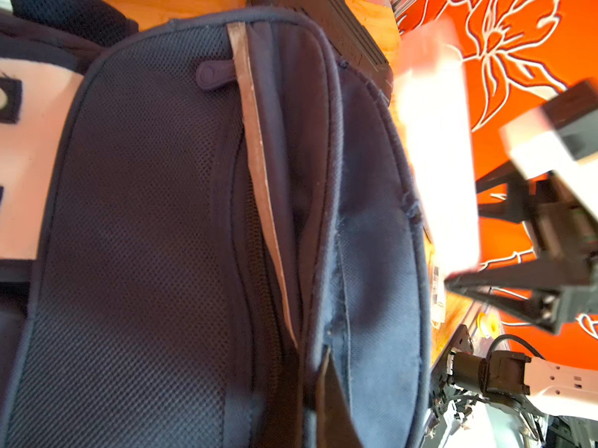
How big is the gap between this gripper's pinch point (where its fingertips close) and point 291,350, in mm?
11

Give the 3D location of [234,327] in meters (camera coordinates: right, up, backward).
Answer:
(-0.025, -0.037, -0.100)

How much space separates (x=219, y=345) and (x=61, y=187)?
0.319 ft

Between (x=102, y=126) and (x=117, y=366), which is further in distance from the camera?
(x=102, y=126)

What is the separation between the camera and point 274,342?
98mm

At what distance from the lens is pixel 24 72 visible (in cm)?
13.1

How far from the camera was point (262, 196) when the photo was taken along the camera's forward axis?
10.2cm

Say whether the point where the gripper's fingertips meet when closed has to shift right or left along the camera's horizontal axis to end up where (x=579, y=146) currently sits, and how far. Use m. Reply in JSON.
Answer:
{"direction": "right", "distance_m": 0.155}

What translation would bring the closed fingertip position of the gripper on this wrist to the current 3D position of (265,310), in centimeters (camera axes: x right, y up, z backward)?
(-1.5, 1.7, -0.4)

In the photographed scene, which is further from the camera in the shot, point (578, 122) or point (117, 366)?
point (578, 122)

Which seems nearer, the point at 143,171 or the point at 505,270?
the point at 143,171

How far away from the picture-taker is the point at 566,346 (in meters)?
0.635

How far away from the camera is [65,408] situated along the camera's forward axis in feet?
0.320

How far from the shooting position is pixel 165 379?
0.317 ft

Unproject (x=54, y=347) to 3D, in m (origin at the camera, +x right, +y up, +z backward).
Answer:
(-0.094, -0.044, -0.102)

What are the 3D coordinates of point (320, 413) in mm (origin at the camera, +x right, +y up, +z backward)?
(6, -43, -62)

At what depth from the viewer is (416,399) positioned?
0.336ft

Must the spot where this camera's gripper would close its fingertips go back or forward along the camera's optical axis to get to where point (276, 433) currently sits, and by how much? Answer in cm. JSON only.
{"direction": "back", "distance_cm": 3.5}

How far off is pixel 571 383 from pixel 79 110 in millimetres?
613

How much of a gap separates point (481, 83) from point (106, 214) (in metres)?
0.768

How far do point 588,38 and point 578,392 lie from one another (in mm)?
574

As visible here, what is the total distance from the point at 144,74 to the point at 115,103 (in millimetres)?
18

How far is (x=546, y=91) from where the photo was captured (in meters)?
0.500

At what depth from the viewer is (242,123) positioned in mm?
111

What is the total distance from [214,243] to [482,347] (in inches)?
30.64

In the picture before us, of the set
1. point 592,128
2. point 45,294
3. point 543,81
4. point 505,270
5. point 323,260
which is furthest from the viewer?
point 543,81

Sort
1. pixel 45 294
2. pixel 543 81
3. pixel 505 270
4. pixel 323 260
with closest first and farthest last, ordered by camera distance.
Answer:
1. pixel 323 260
2. pixel 45 294
3. pixel 505 270
4. pixel 543 81
